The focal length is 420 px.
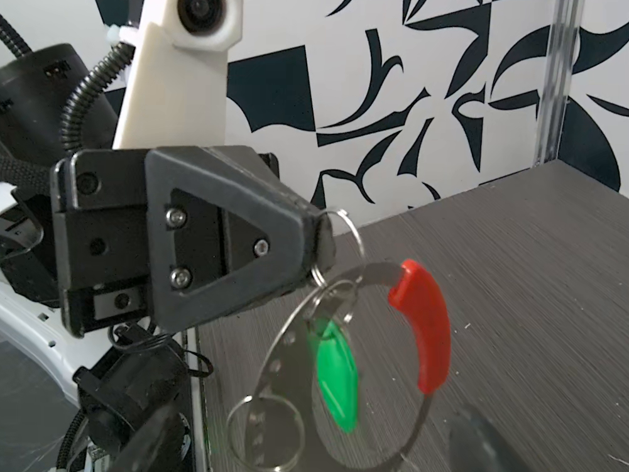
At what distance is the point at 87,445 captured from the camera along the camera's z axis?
1.580 feet

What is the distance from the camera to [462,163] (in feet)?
2.709

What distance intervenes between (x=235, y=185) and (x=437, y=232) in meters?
0.606

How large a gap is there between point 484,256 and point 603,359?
0.634 ft

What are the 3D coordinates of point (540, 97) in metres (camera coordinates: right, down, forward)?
(0.443, -0.257, 0.799)

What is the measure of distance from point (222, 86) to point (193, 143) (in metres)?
0.028

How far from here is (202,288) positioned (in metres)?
0.154

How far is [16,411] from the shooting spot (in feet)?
1.804

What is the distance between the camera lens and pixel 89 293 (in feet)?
0.548

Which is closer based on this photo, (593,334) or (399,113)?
(593,334)

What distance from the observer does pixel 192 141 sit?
0.194m

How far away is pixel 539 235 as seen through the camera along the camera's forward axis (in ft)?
2.159

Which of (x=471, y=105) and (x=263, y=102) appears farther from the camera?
(x=471, y=105)

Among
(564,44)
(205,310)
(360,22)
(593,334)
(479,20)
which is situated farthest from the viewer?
(564,44)

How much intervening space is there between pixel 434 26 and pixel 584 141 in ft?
1.195

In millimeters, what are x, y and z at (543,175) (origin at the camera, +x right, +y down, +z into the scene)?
(426, -108, 776)

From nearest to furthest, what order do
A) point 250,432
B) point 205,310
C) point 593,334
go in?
point 250,432
point 205,310
point 593,334

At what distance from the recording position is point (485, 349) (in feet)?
1.723

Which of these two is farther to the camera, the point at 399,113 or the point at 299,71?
the point at 399,113

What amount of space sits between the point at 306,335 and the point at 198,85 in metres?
0.118

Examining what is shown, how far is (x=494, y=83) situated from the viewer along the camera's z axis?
0.754 meters

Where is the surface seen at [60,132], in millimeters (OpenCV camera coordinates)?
(-130, -50, 212)

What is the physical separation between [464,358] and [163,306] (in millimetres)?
438
